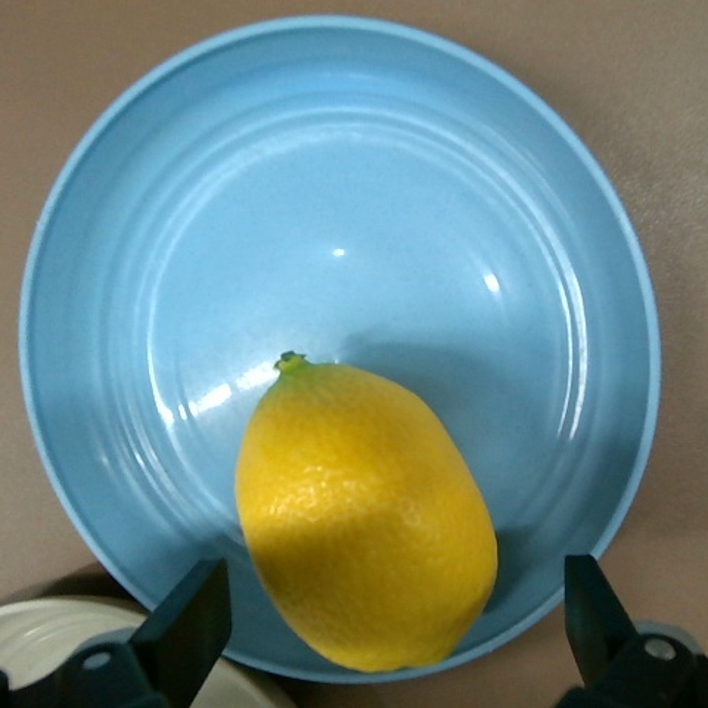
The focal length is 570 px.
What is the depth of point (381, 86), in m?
0.167
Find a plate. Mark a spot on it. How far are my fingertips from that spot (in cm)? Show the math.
Where the fingertips would meet: pixel (397, 563), depth: about 16.4 cm
Plate: pixel (180, 207), depth: about 18.7 cm
Ahead = object depth - fingertip depth = 18.7 - 16.4 = 2.3 cm
Right of the fingertips: about -7.3 cm
Down from the fingertips: about -10.9 cm
Straight-line distance = sqrt(ahead^2 + right^2 + down^2) = sqrt(2.3^2 + (-7.3)^2 + (-10.9)^2) = 13.3 cm
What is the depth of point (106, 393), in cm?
19.4
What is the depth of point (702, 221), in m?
0.170
